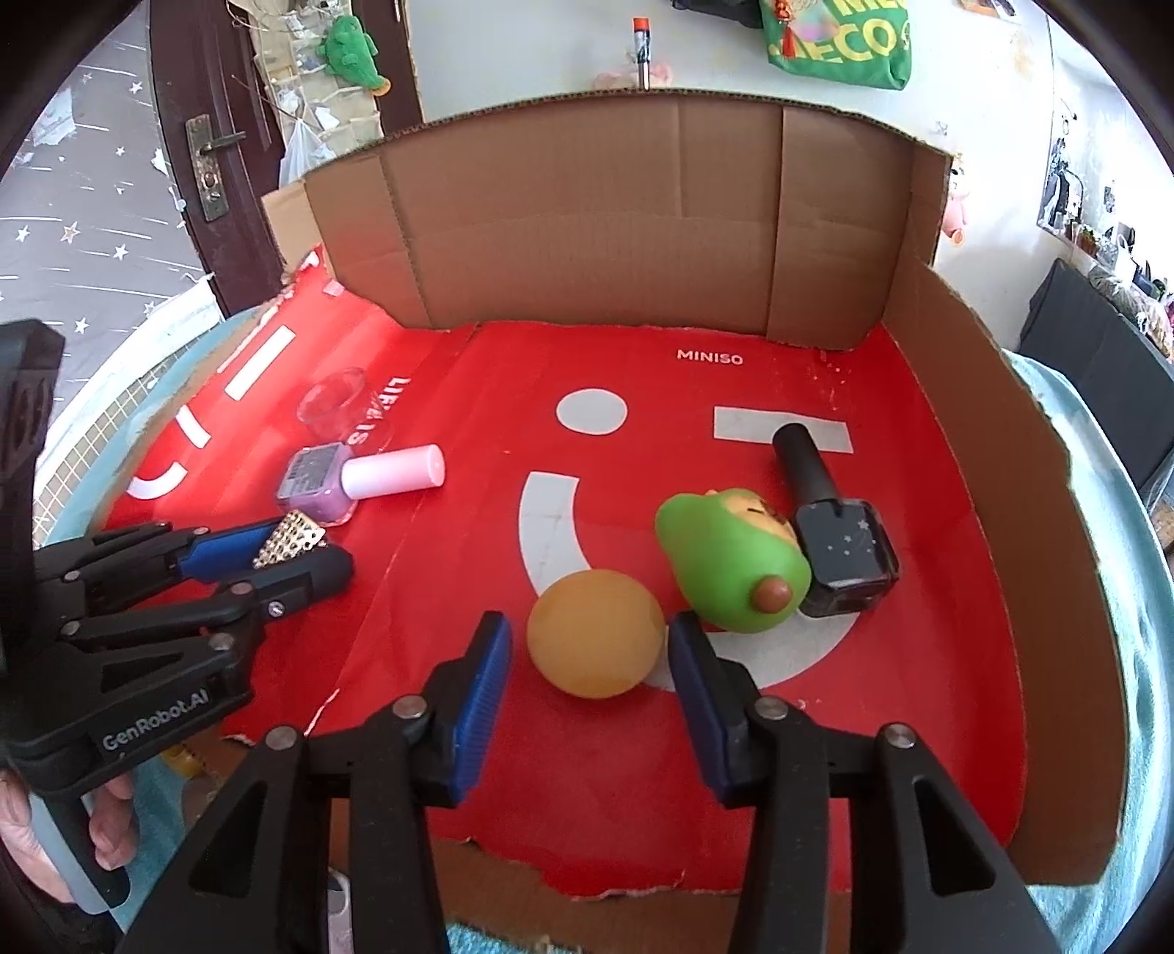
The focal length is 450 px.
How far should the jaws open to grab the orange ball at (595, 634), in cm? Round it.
Approx. 4 centimetres

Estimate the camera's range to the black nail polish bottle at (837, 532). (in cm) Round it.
Approx. 13 centimetres

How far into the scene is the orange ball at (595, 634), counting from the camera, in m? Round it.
Approx. 0.11 metres

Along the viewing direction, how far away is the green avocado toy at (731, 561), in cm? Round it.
Approx. 10 centimetres

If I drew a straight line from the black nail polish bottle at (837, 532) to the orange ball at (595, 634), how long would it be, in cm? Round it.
Approx. 8 centimetres

